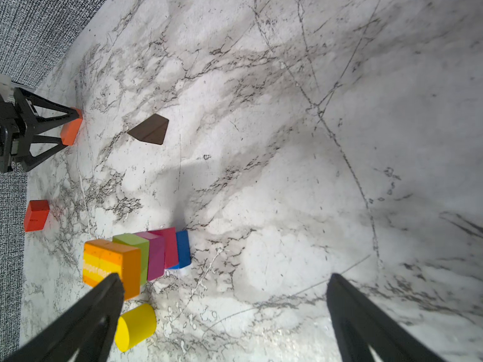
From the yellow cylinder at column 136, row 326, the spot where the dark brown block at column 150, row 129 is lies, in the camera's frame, 0.8 cm right, 18.4 cm up and 1.6 cm forward.
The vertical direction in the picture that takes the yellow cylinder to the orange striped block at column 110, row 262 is up.
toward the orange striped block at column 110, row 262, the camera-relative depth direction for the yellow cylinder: closer
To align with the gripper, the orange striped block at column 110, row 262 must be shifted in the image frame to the right.
